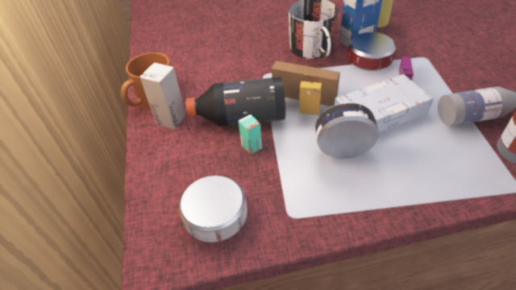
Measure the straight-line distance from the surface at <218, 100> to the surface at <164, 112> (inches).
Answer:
3.7
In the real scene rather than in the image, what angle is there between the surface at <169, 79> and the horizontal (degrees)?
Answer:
90
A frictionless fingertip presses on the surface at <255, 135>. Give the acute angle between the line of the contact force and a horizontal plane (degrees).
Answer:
0
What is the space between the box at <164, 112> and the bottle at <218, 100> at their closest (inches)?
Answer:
0.5
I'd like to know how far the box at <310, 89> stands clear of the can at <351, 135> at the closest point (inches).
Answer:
2.5
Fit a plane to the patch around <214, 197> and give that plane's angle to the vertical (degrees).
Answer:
90
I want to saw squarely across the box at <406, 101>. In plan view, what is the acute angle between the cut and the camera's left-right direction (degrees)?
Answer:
70
